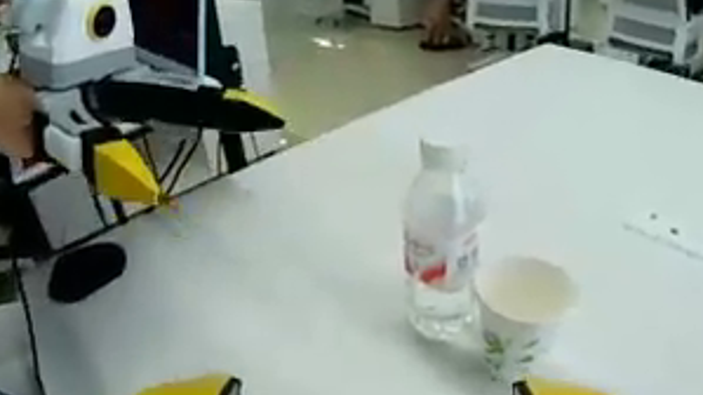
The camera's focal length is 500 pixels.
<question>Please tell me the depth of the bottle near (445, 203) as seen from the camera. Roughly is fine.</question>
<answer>~34 cm.</answer>
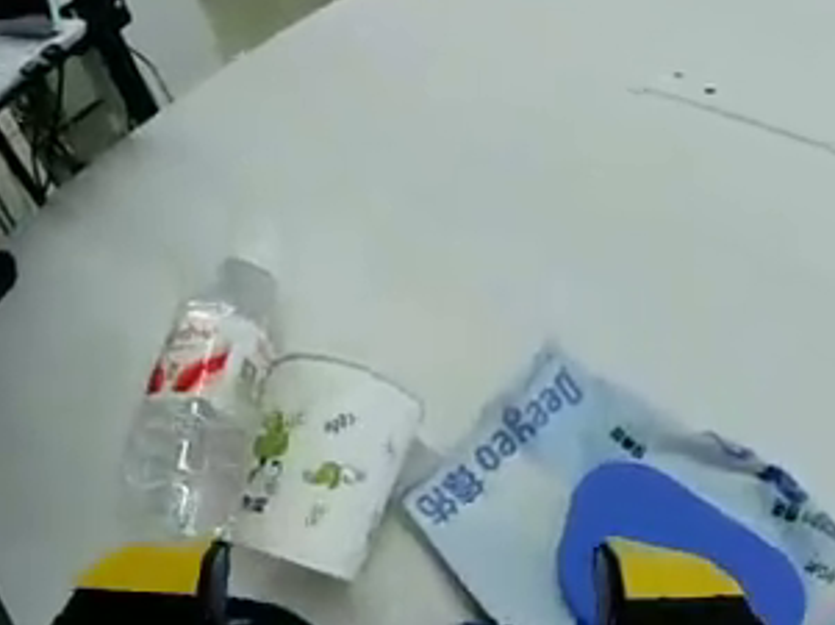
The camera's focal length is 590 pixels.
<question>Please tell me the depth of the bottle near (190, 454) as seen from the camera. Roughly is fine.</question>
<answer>~23 cm.</answer>
